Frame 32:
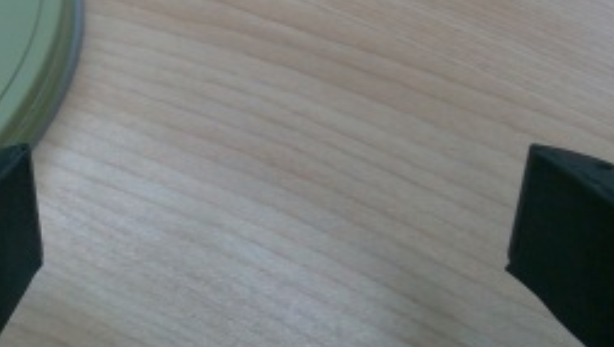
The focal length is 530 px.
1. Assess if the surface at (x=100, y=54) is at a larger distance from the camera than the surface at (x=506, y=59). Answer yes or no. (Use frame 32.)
no
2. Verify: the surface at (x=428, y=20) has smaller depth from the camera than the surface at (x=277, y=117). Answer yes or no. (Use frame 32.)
no
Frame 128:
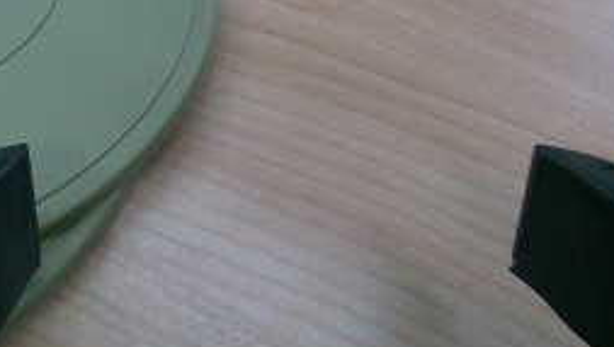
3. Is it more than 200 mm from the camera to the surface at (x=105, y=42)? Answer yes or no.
no
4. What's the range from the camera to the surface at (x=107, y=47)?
approx. 106 mm
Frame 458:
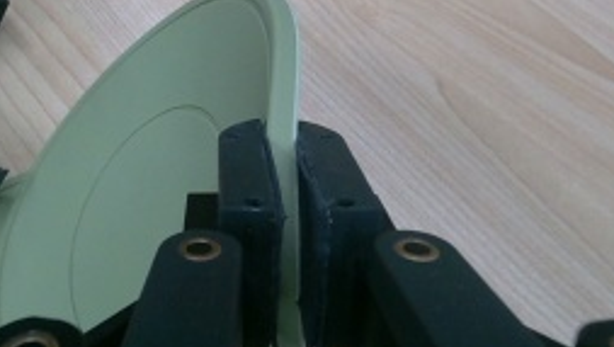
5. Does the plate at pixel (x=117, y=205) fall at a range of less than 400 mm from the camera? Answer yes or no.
yes
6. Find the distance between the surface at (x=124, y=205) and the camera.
approx. 178 mm
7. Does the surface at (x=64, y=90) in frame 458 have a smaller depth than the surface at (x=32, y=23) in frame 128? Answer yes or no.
no
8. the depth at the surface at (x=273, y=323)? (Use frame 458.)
approx. 83 mm
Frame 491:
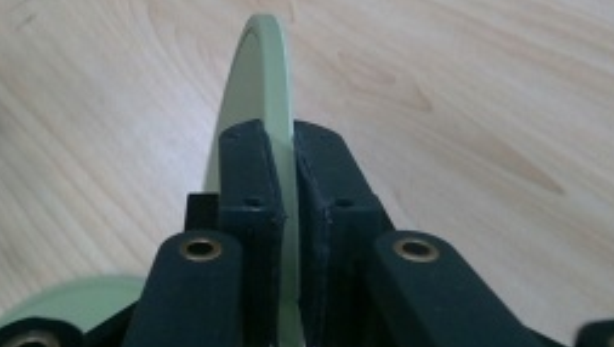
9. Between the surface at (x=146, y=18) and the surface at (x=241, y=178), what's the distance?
approx. 281 mm
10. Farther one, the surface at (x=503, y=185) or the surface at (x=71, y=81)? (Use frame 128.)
the surface at (x=503, y=185)
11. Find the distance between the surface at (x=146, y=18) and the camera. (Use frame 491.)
approx. 330 mm
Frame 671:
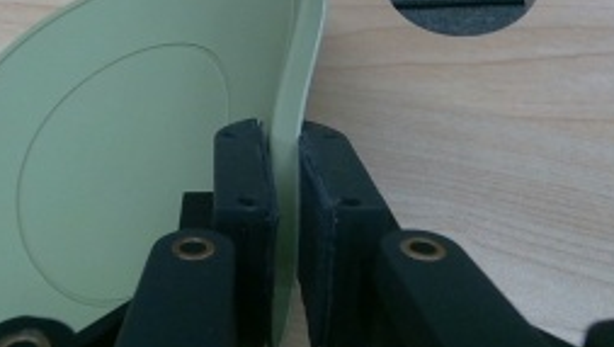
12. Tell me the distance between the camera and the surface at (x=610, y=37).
approx. 172 mm
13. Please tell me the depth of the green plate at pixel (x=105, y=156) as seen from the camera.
approx. 162 mm
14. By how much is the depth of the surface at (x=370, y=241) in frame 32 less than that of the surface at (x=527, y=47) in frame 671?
44 mm
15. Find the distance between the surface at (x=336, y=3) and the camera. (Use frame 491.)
approx. 325 mm
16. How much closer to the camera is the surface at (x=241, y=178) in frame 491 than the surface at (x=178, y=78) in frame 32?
54 mm
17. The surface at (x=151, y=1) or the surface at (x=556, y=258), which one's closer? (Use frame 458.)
the surface at (x=556, y=258)
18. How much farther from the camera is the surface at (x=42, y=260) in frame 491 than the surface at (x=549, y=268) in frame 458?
60 mm
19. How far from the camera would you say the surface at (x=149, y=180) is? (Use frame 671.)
approx. 157 mm
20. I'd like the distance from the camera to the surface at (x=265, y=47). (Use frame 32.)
approx. 149 mm
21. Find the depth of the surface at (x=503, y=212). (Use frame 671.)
approx. 155 mm
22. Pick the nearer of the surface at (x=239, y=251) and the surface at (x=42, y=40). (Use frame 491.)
the surface at (x=239, y=251)
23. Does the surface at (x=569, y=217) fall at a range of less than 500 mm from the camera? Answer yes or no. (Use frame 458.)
yes
